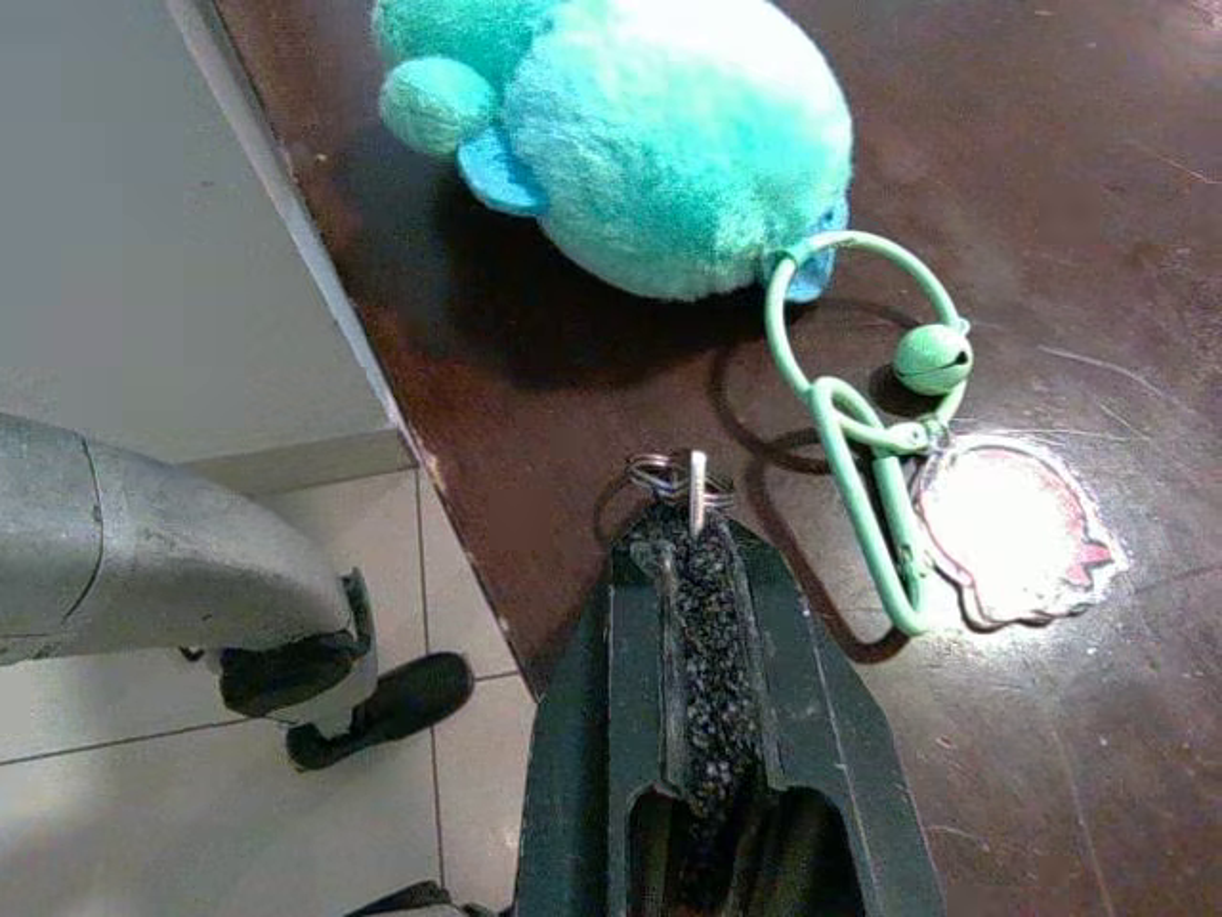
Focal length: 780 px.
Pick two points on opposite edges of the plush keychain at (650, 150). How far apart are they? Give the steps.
Real size ≈ 8.0 cm
Edge pixels: (415, 150), (852, 150)
Size in the image = 852 − 415 = 437 px
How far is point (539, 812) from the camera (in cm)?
6.6
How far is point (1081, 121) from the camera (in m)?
0.188
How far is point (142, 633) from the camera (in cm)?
38.6
